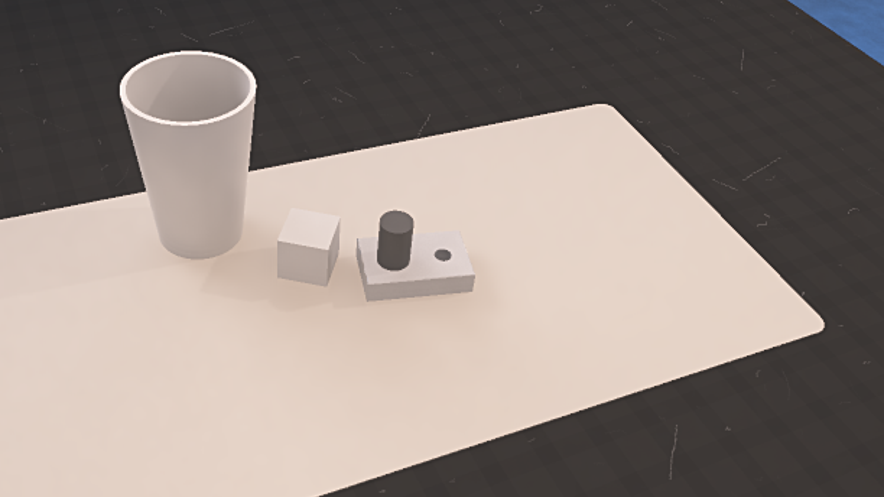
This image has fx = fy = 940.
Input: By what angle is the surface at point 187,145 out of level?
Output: 84°
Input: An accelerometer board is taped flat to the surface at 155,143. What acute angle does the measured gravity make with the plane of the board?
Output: 6°
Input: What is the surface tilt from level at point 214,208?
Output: 84°
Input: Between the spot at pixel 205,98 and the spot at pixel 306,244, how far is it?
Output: 4 inches
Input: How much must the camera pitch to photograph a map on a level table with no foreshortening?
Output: 47°
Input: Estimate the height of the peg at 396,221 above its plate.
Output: 1 inch
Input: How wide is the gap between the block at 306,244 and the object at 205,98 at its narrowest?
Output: 1 inch
